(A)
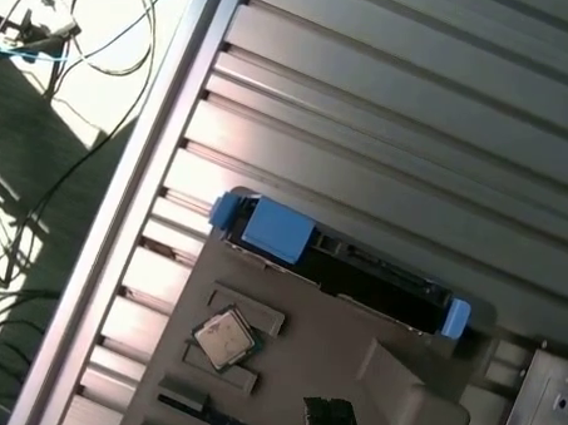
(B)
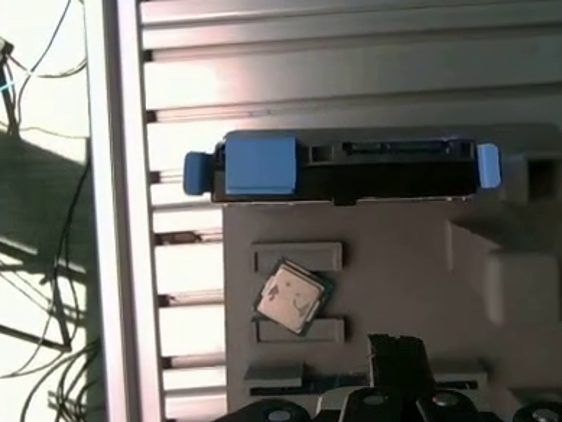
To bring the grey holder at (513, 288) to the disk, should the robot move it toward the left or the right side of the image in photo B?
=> left
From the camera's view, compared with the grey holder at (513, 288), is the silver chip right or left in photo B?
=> left
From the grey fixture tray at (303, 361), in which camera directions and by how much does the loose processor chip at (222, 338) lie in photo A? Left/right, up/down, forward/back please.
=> left 58 millimeters; up 20 millimeters; back 12 millimeters
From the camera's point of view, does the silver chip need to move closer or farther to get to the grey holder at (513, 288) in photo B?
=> closer
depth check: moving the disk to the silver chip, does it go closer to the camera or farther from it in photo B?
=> farther
